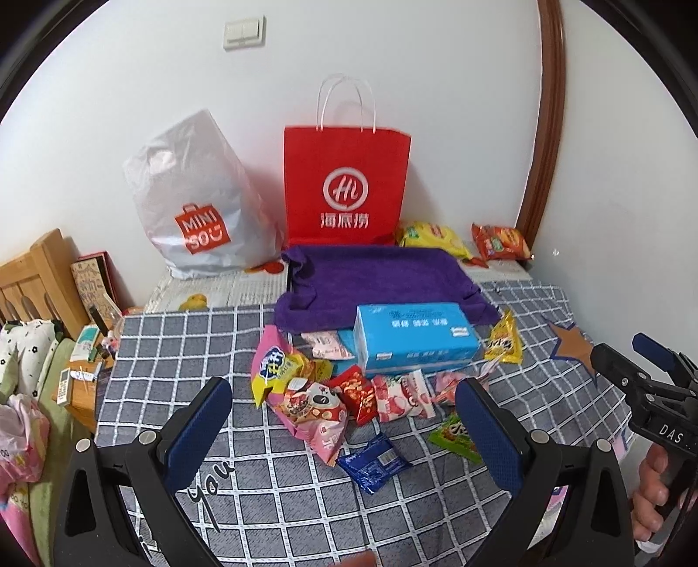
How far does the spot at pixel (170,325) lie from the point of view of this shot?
36.2 cm
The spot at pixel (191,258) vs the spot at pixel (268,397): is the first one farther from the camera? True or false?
true
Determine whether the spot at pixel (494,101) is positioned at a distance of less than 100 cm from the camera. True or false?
true
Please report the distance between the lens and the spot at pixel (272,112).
44.3 cm
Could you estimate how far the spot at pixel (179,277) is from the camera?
47.9 cm
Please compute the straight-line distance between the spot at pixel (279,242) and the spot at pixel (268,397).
37.3 cm
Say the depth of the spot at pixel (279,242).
55.5 cm
